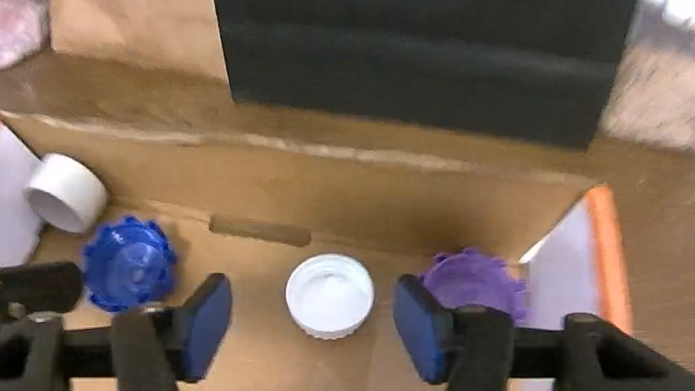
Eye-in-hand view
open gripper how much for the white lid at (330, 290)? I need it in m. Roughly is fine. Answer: Around 0.04 meters across.
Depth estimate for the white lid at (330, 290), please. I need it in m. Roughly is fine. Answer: I'd say 0.24 meters.
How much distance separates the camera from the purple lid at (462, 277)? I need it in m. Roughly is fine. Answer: Depth: 0.23 meters.
